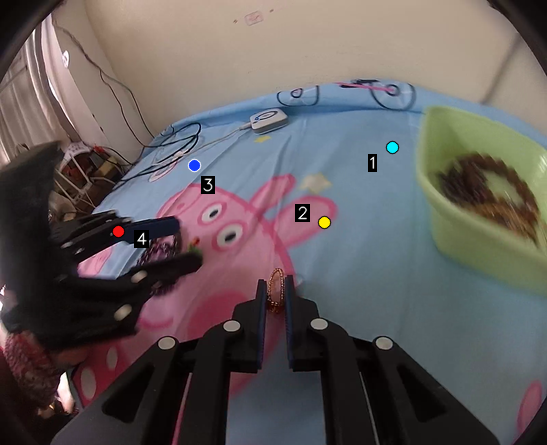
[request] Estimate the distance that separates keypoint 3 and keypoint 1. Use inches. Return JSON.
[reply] {"value_in": 11}
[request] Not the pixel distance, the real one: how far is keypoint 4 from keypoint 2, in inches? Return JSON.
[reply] {"value_in": 7}
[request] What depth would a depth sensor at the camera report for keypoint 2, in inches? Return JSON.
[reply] {"value_in": 6}
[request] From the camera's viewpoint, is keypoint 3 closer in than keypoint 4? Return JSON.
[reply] {"value": false}
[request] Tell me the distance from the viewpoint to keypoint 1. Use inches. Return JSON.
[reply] {"value_in": 7}
